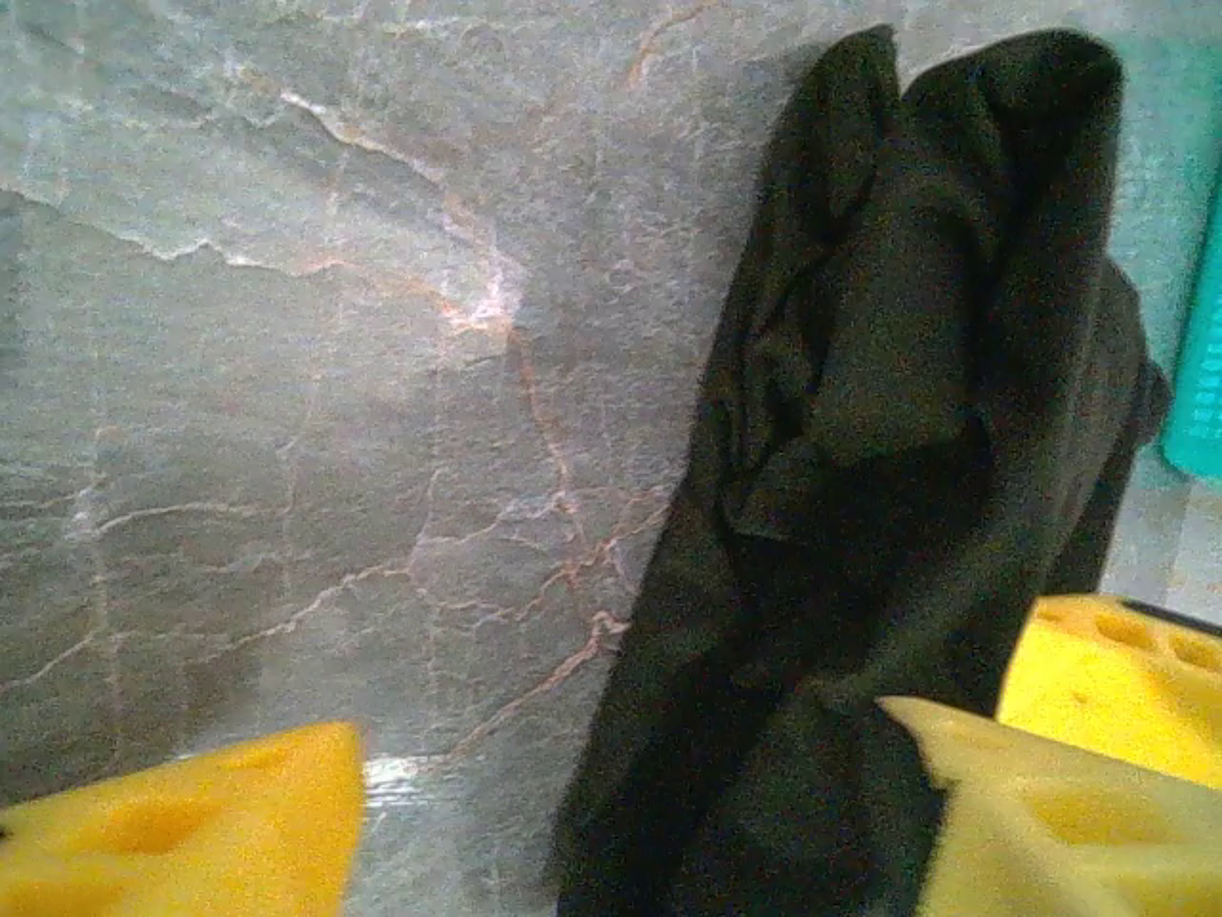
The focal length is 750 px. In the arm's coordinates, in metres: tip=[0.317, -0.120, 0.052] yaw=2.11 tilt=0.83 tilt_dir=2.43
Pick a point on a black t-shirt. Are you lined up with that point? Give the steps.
Black t-shirt: pixel (917, 383)
Going straight down, the gripper lands at: (432, 638)
Offset right in the picture ~ 0.068 m
Offset up in the picture ~ 0.038 m
Picture right, in the arm's axes = (cos(yaw), sin(yaw)) = (cos(2.11), sin(2.11)) = (-0.513, 0.858)
Picture up, in the arm's axes = (-sin(yaw), cos(yaw)) = (-0.858, -0.513)
Move = offset right * picture right + offset up * picture up = 0.068 * (-0.513, 0.858) + 0.038 * (-0.858, -0.513) = (-0.067, 0.039) m
Target = tip + move = (0.317, -0.120) + (-0.067, 0.039) = (0.250, -0.081) m
Distance to move = sqrt((-0.067)**2 + 0.039**2) = 0.078 m
Lined up (within 0.02 m)? 0.078 >= 0.02, so no
